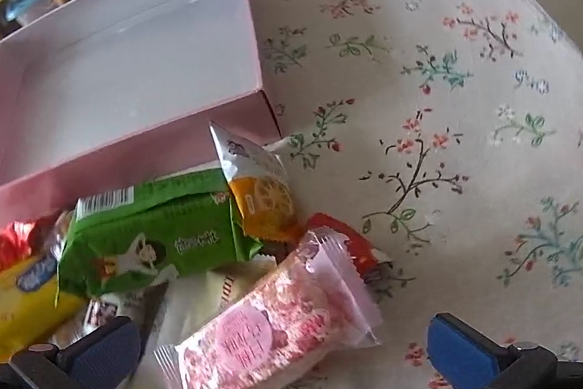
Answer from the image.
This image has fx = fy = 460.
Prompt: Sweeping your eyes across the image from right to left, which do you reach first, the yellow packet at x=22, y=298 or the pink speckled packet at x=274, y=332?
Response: the pink speckled packet

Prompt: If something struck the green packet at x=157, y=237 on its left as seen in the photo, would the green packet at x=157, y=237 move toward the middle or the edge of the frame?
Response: the middle

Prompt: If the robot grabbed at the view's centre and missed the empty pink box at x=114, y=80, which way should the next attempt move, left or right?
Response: left

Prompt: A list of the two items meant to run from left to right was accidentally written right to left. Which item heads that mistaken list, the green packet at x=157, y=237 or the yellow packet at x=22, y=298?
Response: the green packet

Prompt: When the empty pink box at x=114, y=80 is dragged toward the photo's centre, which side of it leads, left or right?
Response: right

